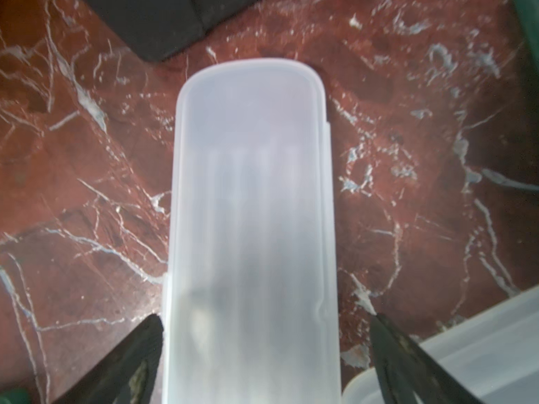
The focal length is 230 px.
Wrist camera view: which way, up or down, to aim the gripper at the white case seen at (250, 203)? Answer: up
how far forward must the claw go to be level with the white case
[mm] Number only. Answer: 45
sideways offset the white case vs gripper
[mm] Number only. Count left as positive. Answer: 8
